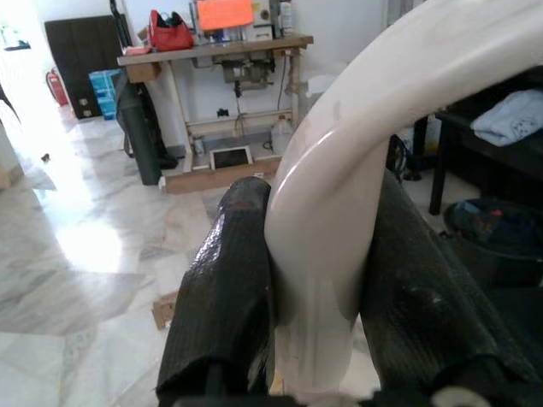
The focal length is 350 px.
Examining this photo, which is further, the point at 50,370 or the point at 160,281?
the point at 160,281

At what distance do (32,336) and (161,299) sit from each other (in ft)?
1.346

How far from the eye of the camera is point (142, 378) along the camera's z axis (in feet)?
3.139

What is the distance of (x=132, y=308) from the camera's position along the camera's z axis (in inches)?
46.91

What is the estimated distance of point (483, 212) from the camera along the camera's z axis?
101.4 centimetres

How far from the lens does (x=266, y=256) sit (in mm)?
67

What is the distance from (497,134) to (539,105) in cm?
15.6

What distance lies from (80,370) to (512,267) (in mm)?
1216

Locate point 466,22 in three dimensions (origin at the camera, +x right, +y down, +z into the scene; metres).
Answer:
(0.041, -0.038, 0.071)

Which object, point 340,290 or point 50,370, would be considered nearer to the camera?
point 340,290

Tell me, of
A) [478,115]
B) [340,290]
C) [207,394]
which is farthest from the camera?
[478,115]

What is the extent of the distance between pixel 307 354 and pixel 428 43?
7.9 centimetres

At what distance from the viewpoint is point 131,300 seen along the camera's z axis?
122.6 centimetres

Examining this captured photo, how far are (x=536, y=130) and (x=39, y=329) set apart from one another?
167.7 cm

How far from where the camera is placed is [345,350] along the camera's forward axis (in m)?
0.094

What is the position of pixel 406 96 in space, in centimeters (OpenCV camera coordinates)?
(3.2, -2.6, 8.2)

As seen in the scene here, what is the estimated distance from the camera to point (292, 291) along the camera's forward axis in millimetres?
70

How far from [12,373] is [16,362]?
3.7 centimetres

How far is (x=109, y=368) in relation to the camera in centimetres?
99.2

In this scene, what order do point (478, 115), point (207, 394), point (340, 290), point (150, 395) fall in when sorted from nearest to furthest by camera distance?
point (340, 290)
point (207, 394)
point (150, 395)
point (478, 115)

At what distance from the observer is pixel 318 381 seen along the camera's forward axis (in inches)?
3.65

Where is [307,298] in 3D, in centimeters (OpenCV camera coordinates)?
(0.7, 1.9, 7.1)

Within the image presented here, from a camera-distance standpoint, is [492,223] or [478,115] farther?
[478,115]
